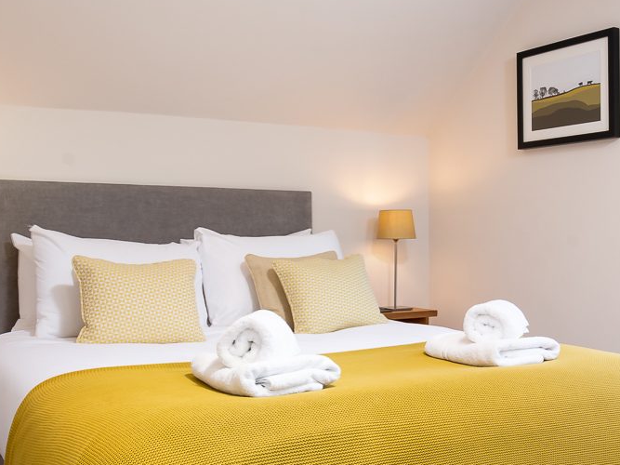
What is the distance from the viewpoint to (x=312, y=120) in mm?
4188

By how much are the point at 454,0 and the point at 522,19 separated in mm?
385

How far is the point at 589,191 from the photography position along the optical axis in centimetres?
344

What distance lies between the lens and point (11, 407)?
7.28 feet

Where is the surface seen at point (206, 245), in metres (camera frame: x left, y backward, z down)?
(0.45, -3.47, 0.06)

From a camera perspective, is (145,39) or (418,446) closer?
(418,446)

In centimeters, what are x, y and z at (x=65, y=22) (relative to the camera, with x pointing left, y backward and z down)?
(97, -328, -84)

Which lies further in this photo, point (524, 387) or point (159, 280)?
point (159, 280)

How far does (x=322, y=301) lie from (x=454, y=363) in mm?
939

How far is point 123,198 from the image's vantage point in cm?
360

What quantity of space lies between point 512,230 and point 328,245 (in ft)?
3.18

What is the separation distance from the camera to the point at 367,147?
14.4 feet

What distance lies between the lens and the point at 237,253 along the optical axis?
136 inches

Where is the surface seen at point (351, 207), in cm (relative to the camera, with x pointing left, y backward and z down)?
(-24, -433, -14)

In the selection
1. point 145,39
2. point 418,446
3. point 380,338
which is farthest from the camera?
point 145,39

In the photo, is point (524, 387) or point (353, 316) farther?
point (353, 316)

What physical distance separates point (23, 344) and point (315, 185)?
6.11ft

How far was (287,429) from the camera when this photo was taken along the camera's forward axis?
1561 mm

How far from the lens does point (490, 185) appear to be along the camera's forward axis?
407 cm

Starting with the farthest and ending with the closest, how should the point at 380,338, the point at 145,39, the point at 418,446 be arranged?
the point at 145,39
the point at 380,338
the point at 418,446

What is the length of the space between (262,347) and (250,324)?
0.23 ft

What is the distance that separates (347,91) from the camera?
4.07 meters

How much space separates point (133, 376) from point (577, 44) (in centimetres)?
251
